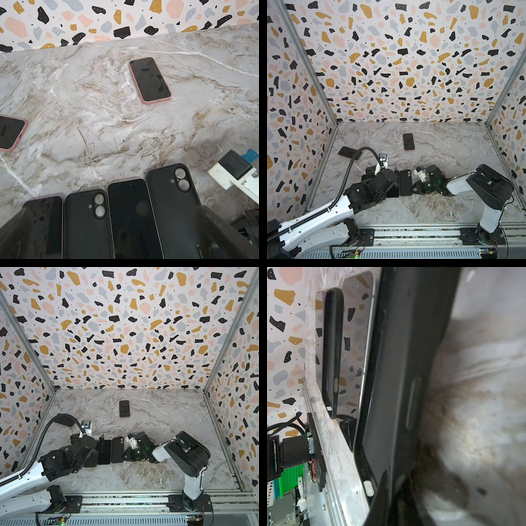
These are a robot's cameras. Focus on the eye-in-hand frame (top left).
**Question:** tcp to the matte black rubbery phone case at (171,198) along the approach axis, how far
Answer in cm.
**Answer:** The matte black rubbery phone case at (171,198) is 13.8 centimetres ahead.

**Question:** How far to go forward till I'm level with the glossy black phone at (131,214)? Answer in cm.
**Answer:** Something like 12.0 centimetres.

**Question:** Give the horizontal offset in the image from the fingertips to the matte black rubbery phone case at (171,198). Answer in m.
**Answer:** Looks like 0.103 metres right.

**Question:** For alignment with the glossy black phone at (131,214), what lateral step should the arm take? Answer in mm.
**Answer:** 33 millimetres right, roughly.

